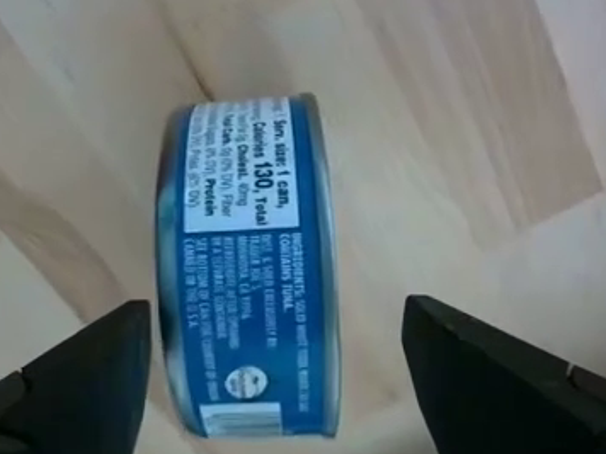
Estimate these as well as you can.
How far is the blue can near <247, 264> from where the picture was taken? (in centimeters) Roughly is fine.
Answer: Roughly 10 centimeters.
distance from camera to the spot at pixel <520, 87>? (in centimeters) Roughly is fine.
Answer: Roughly 18 centimeters.
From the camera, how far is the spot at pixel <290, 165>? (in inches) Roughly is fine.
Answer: Roughly 4 inches.
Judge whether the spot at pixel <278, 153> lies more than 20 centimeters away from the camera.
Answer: No.
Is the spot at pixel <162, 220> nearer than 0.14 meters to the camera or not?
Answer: Yes.
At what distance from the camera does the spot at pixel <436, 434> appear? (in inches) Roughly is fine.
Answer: Roughly 4 inches.
